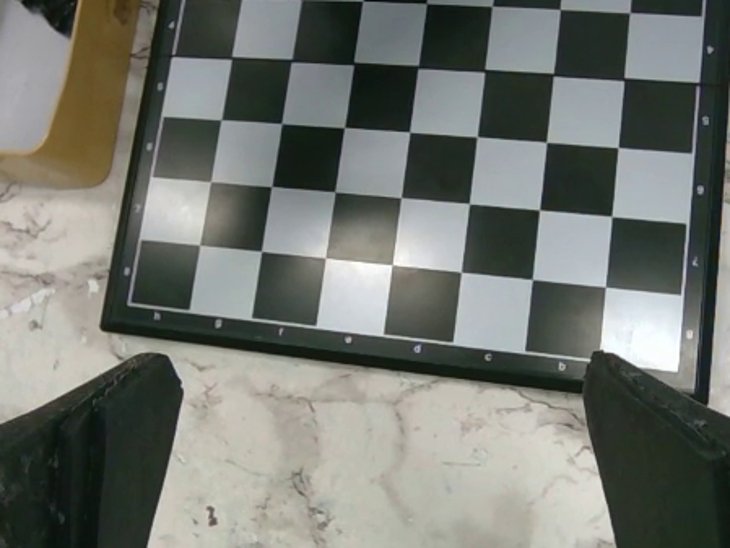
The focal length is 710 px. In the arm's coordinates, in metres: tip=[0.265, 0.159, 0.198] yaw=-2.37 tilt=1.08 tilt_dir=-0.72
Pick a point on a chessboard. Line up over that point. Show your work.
Chessboard: pixel (425, 189)
Spot straight below the gripper: (454, 396)
Gap right in the picture ≈ -0.009 m
Gap up in the picture ≈ 0.094 m
Picture right, in the arm's axes = (cos(yaw), sin(yaw)) = (cos(-2.37), sin(-2.37)) = (-0.717, -0.697)
Picture up, in the arm's axes = (-sin(yaw), cos(yaw)) = (0.697, -0.717)
Move = gap right × picture right + gap up × picture up = -0.009 × (-0.717, -0.697) + 0.094 × (0.697, -0.717) = (0.072, -0.061) m
Target = tip + move = (0.265, 0.159) + (0.072, -0.061) = (0.337, 0.098) m
Length of the move = √(0.072² + (-0.061)²) = 0.094 m
Already lined up (within 0.02 m)? 0.094 ≥ 0.02, so no
